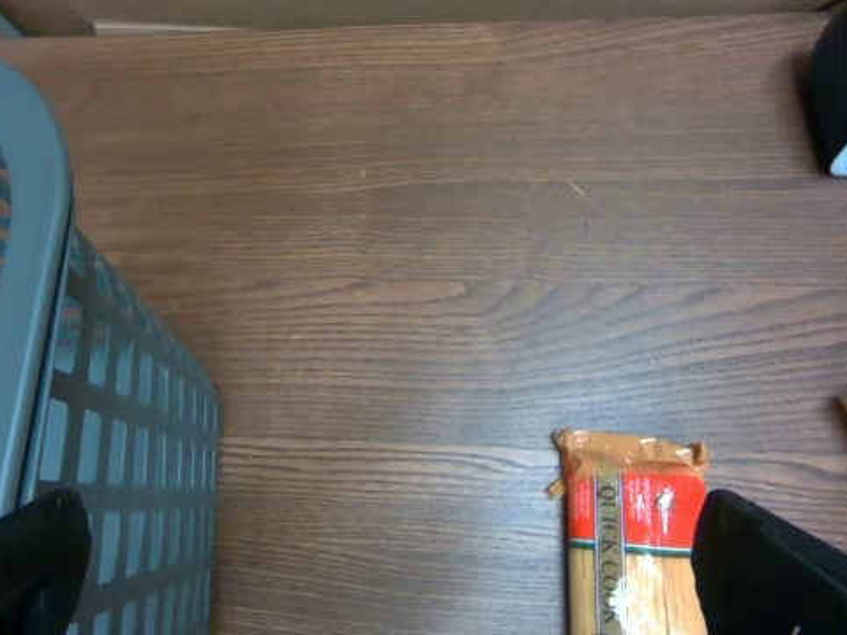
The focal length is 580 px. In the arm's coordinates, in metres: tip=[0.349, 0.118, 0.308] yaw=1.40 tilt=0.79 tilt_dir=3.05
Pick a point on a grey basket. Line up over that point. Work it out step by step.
Grey basket: at (13, 387)
Spot straight below the gripper: (417, 519)
Error right in the picture ~ -0.099 m
Error up in the picture ~ 0.032 m
Picture right, in the arm's axes = (cos(yaw), sin(yaw)) = (cos(1.40), sin(1.40)) = (0.170, 0.985)
Picture up, in the arm's axes = (-sin(yaw), cos(yaw)) = (-0.985, 0.170)
Move = error right * picture right + error up * picture up = -0.099 * (0.170, 0.985) + 0.032 * (-0.985, 0.170) = (-0.048, -0.092) m
Target = tip + move = (0.349, 0.118) + (-0.048, -0.092) = (0.301, 0.026) m
Distance to move = sqrt((-0.048)**2 + (-0.092)**2) = 0.104 m
Already lined up (within 0.02 m)? 0.104 >= 0.02, so no
